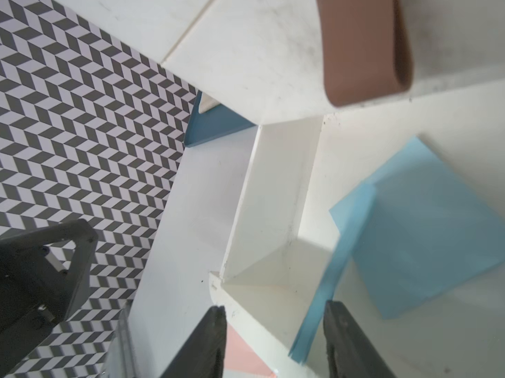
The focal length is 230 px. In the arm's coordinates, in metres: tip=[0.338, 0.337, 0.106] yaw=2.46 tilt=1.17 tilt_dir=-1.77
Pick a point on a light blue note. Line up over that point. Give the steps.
Light blue note: pixel (436, 237)
Spot straight below the gripper: (365, 313)
Gap right in the image ≈ 0.049 m
Gap up in the image ≈ 0.036 m
Image right, in the arm's axes = (cos(yaw), sin(yaw)) = (cos(2.46), sin(2.46)) = (-0.777, 0.630)
Image up, in the arm's axes = (-sin(yaw), cos(yaw)) = (-0.630, -0.777)
Move = gap right * image right + gap up * image up = 0.049 * (-0.777, 0.630) + 0.036 * (-0.630, -0.777) = (-0.061, 0.003) m
New position = tip + move = (0.338, 0.337) + (-0.061, 0.003) = (0.277, 0.340) m
Distance to move = sqrt((-0.061)^2 + 0.003^2) = 0.061 m
Lined up before moving (within 0.02 m)? 0.061 >= 0.02, so no
